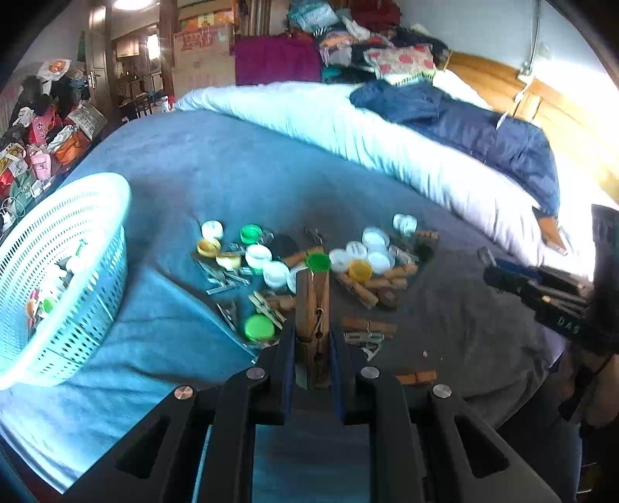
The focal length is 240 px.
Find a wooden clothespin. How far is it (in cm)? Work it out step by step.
Location: (312, 285)
Edge pixels: (296, 328), (328, 329)
Size in pixels = √((328 − 296)² + (329 − 328)²) = 32 px
Physical size ≈ 1.6 cm
Distance = focal length × physical size / size in pixels = 240 × 1.6 / 32 = 12.0 cm
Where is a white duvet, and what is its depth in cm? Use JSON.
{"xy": [317, 114], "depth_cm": 51.5}
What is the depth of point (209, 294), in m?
0.25
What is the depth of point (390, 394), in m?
0.06
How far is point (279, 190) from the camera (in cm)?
40.6
